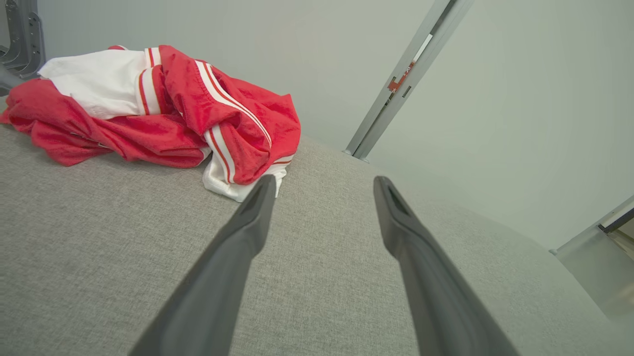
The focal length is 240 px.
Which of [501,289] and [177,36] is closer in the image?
[501,289]

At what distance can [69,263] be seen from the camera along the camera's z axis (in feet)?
0.503

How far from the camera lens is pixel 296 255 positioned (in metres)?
0.234

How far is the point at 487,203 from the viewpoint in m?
0.890

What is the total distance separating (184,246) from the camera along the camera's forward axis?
19.5cm

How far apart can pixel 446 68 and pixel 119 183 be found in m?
0.746

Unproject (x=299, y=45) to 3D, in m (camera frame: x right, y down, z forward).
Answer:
(-0.057, -0.325, 0.641)

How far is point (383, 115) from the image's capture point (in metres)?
0.737

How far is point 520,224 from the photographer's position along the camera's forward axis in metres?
0.935

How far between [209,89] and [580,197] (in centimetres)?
124.0

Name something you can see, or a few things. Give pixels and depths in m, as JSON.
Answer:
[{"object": "garment", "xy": [163, 113], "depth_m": 0.248}]

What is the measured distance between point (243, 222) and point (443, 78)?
0.745 m

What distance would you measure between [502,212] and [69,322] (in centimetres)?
115.0

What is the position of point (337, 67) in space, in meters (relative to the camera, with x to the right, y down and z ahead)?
(0.045, -0.275, 0.665)

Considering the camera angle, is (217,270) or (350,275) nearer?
(217,270)

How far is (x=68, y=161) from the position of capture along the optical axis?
201 mm

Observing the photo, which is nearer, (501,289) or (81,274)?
(81,274)

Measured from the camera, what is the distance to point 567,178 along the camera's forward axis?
32.04 inches
